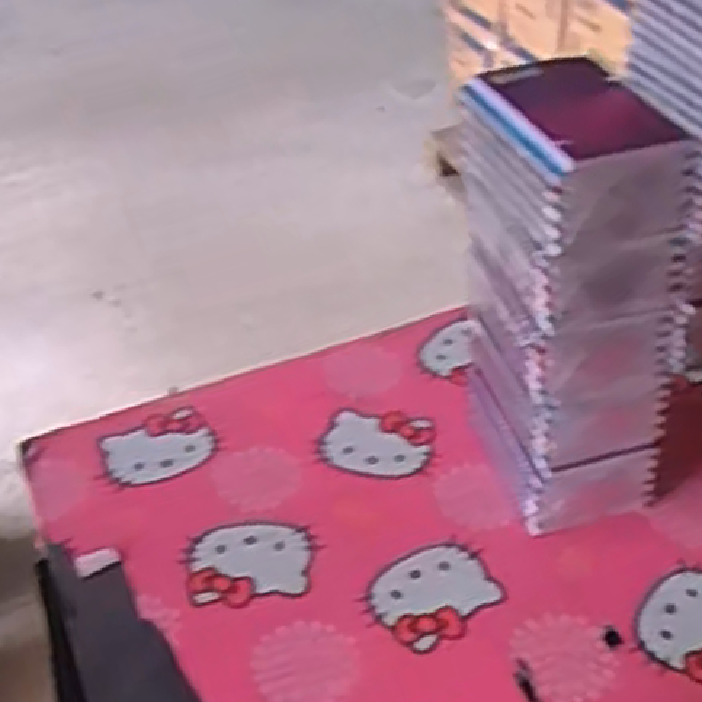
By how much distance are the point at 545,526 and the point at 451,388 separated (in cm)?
18.2

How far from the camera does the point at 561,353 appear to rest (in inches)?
27.37

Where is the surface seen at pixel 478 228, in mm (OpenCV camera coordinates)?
(83, -79, 736)

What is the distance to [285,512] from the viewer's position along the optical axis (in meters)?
0.82

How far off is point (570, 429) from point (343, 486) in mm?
190

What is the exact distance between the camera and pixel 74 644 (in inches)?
29.21

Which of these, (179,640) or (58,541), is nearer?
(179,640)

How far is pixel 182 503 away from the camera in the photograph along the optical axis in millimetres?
842

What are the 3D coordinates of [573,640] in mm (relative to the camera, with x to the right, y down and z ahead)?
(140, 182, 709)

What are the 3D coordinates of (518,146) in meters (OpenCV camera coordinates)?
(0.098, -0.120, 0.663)

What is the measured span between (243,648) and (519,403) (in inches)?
9.17

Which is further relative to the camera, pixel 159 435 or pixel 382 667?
pixel 159 435

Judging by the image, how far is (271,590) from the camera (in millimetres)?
766

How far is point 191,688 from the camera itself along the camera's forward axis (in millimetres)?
700

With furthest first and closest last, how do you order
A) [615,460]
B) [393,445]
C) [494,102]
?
[393,445] → [615,460] → [494,102]

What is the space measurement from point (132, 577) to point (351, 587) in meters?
0.15

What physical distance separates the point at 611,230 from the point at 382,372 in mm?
328

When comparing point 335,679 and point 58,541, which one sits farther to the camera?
point 58,541

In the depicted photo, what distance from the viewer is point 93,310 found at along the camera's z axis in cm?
272.9

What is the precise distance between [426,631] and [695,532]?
0.663ft

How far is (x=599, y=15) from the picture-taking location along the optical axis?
250.3cm

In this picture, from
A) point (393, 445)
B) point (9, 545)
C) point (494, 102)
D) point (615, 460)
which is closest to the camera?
point (494, 102)

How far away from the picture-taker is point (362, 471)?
855mm
